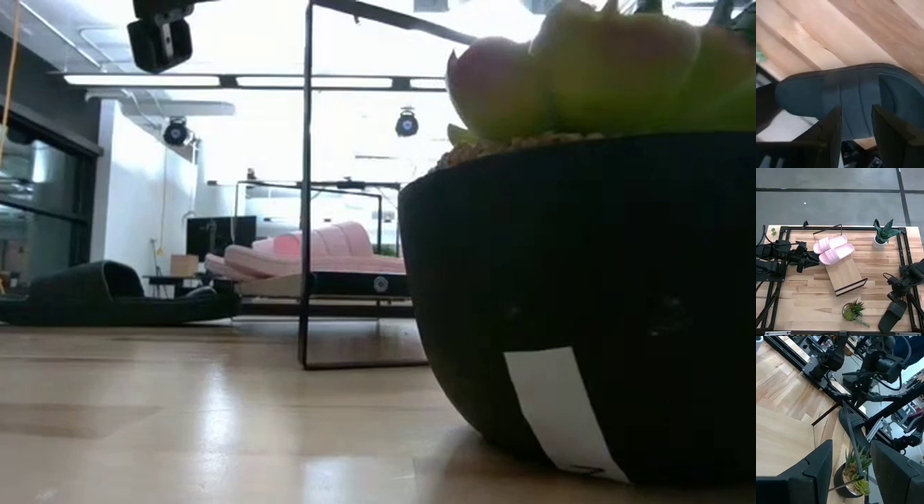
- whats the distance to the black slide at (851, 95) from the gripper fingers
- 7.1 cm
